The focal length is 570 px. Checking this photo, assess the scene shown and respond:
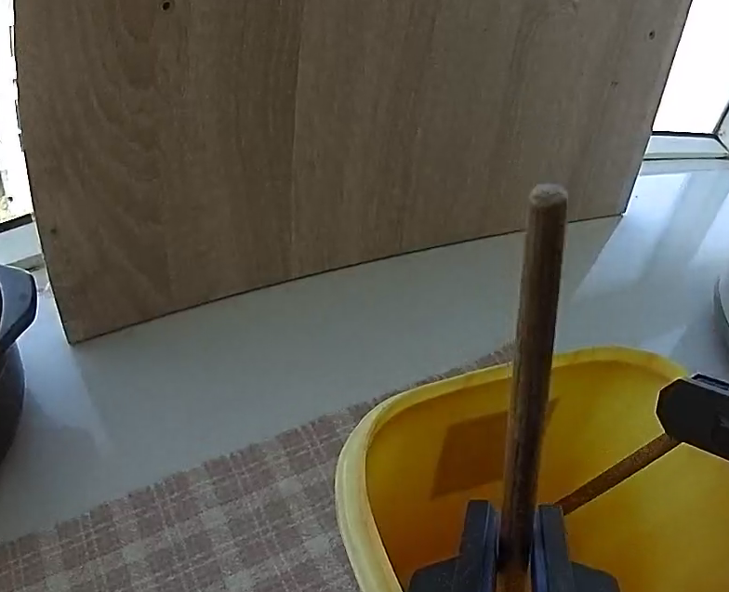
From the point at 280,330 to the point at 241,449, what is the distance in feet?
0.324

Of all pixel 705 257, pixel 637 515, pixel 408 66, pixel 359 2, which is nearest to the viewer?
pixel 637 515

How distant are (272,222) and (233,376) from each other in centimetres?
10.9

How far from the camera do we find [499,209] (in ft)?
1.625

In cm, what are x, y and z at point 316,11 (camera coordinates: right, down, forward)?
(-3.8, -17.4, 32.3)

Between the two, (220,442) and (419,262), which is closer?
(220,442)

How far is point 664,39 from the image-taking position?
1.501ft

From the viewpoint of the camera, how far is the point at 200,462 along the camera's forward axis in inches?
12.12

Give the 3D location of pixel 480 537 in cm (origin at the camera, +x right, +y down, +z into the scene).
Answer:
(2.0, 4.4, 9.8)

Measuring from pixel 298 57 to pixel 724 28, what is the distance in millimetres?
689

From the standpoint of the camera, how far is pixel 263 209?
38.8 centimetres

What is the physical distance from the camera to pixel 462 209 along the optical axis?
1.558ft

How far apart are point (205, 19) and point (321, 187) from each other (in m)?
0.148

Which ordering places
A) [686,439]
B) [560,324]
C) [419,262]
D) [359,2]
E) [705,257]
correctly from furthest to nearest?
[705,257] > [419,262] > [560,324] > [359,2] > [686,439]

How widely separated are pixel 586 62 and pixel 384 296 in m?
0.261

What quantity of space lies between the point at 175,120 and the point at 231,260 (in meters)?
0.112

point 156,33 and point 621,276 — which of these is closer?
point 156,33

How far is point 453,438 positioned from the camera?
201mm

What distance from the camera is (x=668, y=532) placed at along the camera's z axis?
0.194 m

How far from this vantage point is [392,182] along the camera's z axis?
1.395ft

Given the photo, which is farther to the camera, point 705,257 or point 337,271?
point 705,257

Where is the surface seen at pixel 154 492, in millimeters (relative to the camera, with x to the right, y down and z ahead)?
(-119, 100, 288)

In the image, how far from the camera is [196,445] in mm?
315
